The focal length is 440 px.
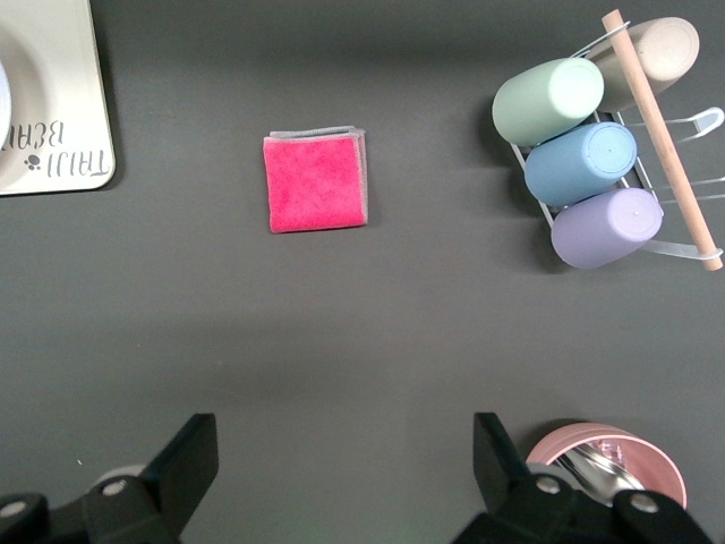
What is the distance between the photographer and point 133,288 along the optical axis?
0.581m

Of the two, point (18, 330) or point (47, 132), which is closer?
point (47, 132)

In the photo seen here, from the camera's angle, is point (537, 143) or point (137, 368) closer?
point (537, 143)

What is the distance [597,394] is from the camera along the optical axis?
0.598 meters

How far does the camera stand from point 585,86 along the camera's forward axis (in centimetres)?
39.4

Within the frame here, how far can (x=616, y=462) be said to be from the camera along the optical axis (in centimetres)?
56.4

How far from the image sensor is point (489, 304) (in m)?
0.580

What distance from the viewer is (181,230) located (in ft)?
1.865

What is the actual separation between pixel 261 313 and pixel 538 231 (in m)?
0.379

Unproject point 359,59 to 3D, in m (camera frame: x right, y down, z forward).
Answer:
(-0.008, -0.262, 0.534)

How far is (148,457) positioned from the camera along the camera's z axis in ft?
2.035

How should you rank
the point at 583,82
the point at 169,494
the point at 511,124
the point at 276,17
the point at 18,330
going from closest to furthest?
the point at 169,494, the point at 583,82, the point at 511,124, the point at 276,17, the point at 18,330

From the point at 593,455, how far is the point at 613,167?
1.223ft

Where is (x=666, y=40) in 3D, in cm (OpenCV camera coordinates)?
(27.0, -21.0, 39.0)

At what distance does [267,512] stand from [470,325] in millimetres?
398

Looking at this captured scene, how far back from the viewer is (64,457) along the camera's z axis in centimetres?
62.1

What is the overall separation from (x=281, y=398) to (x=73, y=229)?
0.354 metres

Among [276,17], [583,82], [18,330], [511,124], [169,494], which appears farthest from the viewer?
[18,330]

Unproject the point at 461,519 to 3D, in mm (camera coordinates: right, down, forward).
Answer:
(137, 353, 624)

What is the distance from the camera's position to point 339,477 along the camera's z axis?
2.034 ft

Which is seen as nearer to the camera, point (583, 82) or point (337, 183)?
point (583, 82)

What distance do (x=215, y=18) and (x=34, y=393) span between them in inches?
22.08

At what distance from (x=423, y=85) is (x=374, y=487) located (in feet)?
1.792
